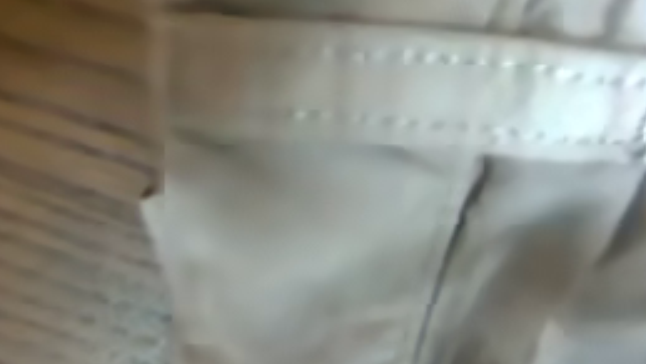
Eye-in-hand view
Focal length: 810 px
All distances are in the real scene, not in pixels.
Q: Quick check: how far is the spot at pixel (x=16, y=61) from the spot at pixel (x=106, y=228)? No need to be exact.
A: About 3 cm.
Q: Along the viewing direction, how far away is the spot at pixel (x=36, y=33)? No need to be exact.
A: About 12 cm.
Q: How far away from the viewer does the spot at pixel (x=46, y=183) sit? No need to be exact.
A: About 13 cm.
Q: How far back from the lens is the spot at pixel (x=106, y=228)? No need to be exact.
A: About 13 cm.
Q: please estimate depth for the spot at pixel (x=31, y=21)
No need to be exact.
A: About 12 cm.
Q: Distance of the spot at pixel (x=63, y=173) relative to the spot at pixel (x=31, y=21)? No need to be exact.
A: About 3 cm.
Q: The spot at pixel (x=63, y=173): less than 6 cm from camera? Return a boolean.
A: False
